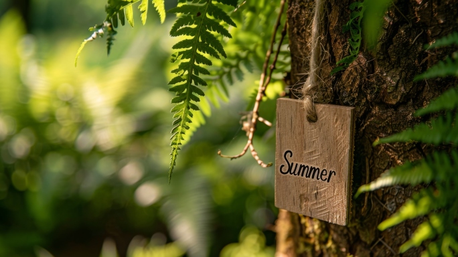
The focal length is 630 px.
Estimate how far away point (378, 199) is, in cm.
52.0
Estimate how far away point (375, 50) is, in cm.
48.8
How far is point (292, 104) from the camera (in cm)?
52.1
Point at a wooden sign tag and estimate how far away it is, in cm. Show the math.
Pixel: (314, 160)
Edge pixels: (300, 101), (319, 219)
Size in the image = √((319 - 300)² + (219 - 101)²) = 120 px
Physical size ≈ 9.8 cm
Depth = focal length · physical size / size in the image = 630 · 9.8 / 120 = 51.5 cm
